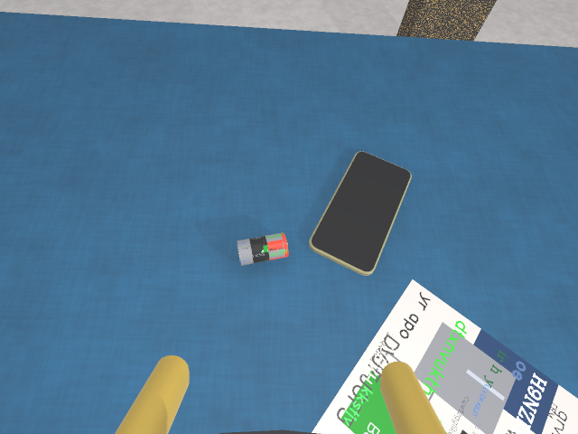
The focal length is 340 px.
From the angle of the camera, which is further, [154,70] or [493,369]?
[154,70]

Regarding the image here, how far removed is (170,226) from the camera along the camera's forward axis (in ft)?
1.238

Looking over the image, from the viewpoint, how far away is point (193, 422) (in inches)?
11.34

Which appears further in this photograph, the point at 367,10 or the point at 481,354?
the point at 367,10

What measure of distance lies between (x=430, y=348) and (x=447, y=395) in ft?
0.135

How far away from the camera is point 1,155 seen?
1.337 ft

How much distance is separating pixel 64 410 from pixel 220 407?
5.07 inches

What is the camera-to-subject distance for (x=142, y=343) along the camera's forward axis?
31.6cm

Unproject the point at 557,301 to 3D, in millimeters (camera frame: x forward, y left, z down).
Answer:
(367, -288, 90)

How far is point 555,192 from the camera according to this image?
17.39 inches

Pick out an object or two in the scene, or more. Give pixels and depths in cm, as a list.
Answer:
- battery [262, 249]: 34.5 cm
- phone [361, 213]: 39.4 cm

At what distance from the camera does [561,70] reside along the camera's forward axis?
0.574 metres

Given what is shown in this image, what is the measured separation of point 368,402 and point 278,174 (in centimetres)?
26.1

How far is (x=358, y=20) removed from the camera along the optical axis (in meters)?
2.182

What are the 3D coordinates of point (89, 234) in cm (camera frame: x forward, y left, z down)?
(36.6, 21.3, 1.9)

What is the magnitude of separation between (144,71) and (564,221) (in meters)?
0.594

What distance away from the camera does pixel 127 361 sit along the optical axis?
0.308 metres

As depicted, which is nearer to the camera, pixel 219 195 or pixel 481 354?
pixel 481 354
